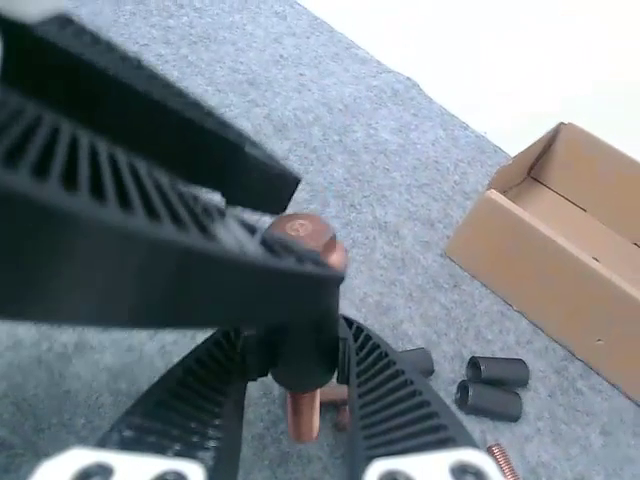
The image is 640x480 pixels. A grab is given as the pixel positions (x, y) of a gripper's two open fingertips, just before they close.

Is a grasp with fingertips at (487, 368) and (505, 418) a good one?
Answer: No

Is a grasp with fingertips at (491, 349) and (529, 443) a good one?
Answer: Yes

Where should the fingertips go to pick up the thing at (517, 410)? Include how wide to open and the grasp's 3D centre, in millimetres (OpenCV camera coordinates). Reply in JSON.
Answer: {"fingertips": [[454, 348], [529, 437]], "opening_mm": 64, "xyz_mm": [98, 92, 277]}

